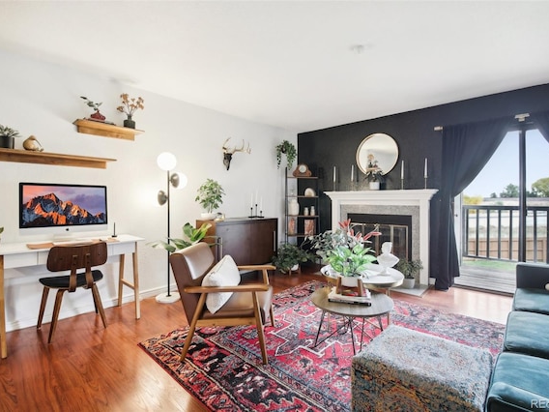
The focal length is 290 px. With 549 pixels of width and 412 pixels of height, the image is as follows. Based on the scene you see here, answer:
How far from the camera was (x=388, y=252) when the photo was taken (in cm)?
285

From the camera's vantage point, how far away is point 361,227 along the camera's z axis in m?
4.74

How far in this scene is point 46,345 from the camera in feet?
8.12

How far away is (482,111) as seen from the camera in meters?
3.59

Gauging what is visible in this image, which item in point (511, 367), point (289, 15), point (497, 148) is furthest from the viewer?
point (497, 148)

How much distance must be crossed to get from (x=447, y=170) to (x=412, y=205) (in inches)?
25.9

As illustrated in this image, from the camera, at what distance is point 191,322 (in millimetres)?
2209

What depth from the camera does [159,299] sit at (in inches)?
138

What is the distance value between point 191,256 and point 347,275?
4.28ft

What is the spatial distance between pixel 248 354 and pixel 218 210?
8.21 feet

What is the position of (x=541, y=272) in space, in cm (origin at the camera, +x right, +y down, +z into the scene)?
(231, 57, 241)

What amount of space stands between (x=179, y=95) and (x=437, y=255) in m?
4.04

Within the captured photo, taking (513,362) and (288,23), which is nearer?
(513,362)

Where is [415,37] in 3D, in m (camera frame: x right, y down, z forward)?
(1.13, -1.35, 2.29)

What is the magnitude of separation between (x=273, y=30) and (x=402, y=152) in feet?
9.63

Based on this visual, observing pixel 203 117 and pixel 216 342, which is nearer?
pixel 216 342

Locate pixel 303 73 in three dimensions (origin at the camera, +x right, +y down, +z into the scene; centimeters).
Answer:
(30, -138, 301)

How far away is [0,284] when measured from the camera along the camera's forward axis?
234 centimetres

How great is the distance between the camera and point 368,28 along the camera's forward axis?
2.19 m

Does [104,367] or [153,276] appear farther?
[153,276]

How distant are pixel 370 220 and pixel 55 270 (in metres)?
4.03

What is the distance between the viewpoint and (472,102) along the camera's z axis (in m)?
3.68

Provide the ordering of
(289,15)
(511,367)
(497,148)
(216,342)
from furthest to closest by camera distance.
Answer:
(497,148) > (216,342) > (289,15) > (511,367)
